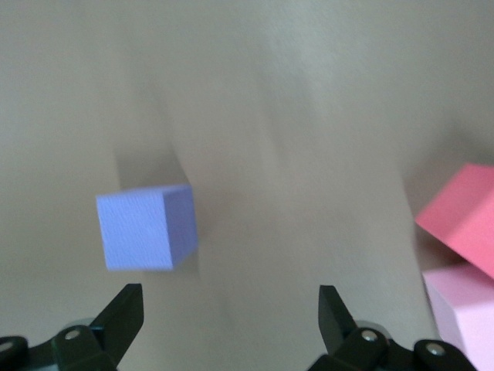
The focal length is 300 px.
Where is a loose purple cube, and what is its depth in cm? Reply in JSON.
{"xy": [147, 227], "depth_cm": 23.8}
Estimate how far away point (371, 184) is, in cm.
25.9
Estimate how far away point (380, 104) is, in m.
0.248
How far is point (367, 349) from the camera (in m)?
0.097
